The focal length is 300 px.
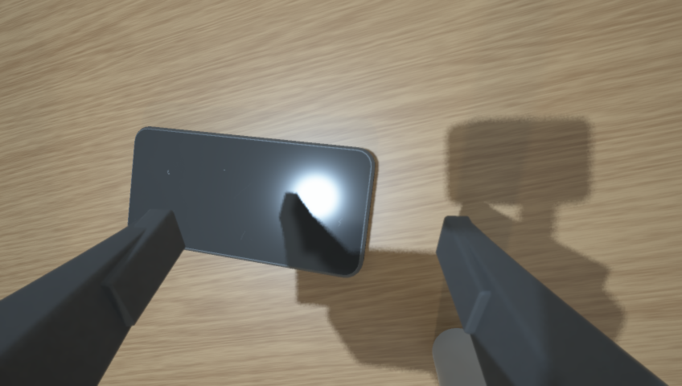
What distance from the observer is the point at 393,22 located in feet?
0.51

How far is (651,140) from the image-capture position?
137mm

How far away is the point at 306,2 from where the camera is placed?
0.16m

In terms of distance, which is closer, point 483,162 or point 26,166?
point 483,162

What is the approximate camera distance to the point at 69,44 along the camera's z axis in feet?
0.62

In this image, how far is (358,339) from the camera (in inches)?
6.42

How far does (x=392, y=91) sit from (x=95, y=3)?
7.55 inches

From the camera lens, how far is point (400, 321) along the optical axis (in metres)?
0.16

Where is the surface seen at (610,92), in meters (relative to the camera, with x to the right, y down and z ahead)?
(0.125, -0.046, 0.139)

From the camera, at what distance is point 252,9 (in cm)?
16.8

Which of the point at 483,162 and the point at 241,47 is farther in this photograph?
the point at 241,47

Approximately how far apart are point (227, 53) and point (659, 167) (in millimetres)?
224

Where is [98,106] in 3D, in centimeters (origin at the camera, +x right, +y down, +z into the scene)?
(-15.1, -5.4, 18.7)

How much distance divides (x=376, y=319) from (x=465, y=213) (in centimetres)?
7.3

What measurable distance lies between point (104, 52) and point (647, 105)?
0.29 m

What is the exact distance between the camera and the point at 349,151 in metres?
0.15

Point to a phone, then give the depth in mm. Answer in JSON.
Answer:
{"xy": [258, 197], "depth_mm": 162}
